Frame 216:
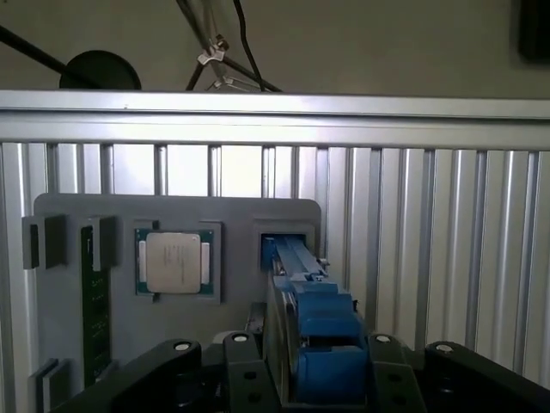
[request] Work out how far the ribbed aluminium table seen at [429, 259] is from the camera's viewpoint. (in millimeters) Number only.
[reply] 261
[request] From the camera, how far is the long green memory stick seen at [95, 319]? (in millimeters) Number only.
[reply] 232
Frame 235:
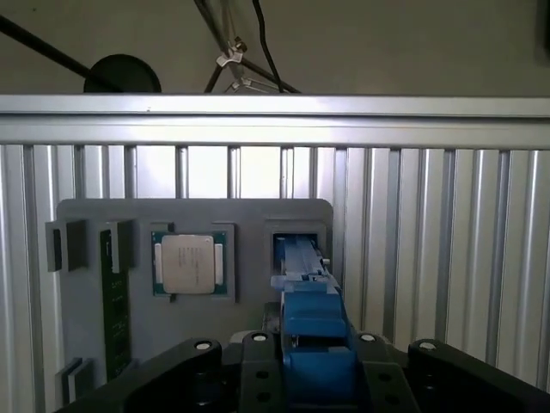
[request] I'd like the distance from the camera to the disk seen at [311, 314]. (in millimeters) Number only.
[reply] 113
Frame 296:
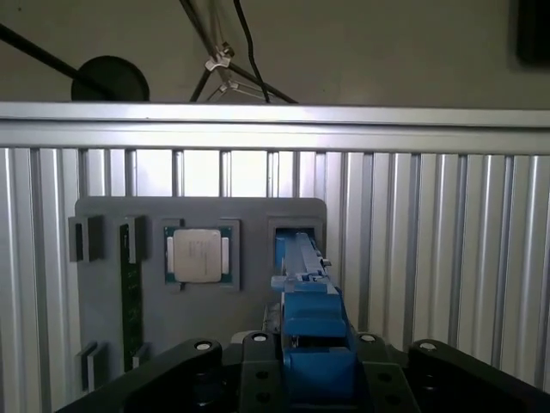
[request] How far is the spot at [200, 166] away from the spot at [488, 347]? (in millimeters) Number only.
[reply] 296
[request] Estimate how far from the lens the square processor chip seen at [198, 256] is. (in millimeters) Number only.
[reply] 266
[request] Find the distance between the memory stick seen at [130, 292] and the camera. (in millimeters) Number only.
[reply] 269
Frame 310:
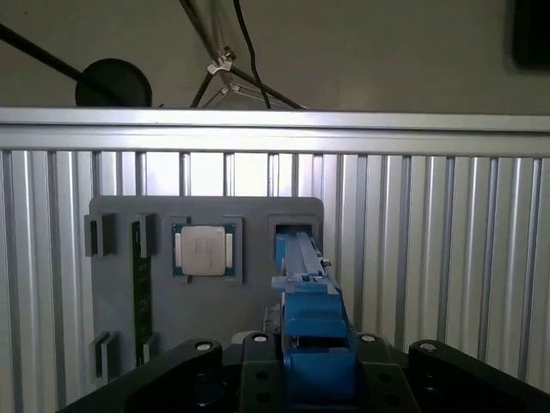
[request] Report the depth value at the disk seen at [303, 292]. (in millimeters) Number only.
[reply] 130
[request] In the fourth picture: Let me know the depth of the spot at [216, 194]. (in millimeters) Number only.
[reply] 304
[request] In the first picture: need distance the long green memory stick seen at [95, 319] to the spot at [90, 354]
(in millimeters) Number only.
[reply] 22
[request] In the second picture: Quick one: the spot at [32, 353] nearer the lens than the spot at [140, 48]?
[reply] Yes
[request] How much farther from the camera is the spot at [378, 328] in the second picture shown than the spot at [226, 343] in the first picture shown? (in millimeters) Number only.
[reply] 149
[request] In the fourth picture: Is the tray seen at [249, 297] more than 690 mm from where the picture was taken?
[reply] No
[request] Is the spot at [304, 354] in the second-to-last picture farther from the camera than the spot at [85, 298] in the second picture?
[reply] No
